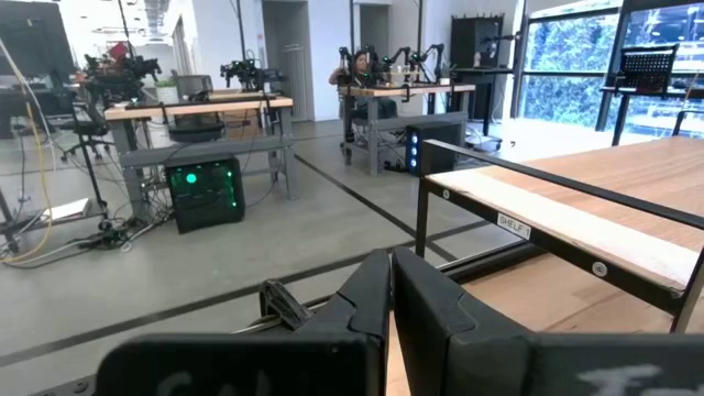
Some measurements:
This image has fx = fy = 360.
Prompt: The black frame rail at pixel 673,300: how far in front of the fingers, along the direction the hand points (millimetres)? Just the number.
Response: 38

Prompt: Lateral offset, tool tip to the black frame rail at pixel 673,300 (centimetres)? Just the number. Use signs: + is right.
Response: 13.3

